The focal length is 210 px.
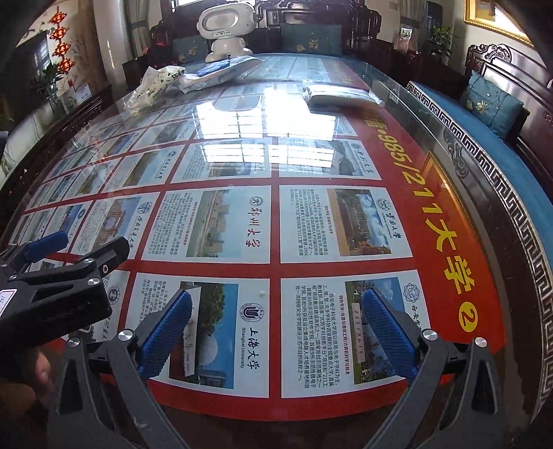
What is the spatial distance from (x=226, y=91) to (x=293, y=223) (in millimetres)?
361

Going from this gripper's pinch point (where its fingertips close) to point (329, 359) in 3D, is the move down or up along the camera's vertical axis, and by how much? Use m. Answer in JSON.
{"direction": "down", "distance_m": 0.032}

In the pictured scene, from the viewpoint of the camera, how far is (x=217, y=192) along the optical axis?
17.3cm

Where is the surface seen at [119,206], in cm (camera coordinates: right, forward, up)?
(-15.8, 17.1, 2.7)

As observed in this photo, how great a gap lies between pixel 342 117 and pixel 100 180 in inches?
13.50

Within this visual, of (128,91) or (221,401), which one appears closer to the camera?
(221,401)

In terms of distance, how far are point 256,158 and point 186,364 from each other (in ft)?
0.602

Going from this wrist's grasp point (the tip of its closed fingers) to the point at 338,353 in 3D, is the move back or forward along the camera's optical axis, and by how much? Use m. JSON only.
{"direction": "back", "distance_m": 0.030}

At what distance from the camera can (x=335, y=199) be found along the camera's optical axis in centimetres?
16.5

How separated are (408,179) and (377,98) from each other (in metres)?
0.210

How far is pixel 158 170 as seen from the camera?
199 millimetres

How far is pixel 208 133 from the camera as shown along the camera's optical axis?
23.8cm

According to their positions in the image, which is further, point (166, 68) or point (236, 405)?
point (166, 68)

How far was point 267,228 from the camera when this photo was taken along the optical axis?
5.91 inches

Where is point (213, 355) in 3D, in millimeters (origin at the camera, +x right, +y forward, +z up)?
(-34, 100, -68)

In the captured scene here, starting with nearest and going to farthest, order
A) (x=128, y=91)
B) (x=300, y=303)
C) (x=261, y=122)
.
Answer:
(x=300, y=303) < (x=261, y=122) < (x=128, y=91)

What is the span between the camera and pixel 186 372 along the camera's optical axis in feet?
0.306

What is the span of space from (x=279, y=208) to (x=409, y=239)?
10.4 centimetres

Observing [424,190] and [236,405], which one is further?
[424,190]

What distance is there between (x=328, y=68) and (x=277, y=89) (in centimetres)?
33.8

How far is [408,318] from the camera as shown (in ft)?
0.246

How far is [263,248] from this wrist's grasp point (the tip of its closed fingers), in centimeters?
2.9

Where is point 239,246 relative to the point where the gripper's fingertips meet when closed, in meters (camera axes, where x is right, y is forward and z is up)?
(-0.025, 0.013, 0.028)

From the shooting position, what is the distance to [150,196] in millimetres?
175

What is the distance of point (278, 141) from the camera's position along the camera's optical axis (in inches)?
8.57

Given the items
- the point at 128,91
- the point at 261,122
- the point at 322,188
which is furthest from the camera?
the point at 128,91

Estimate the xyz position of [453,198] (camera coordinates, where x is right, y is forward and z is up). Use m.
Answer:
(0.192, 0.168, 0.037)
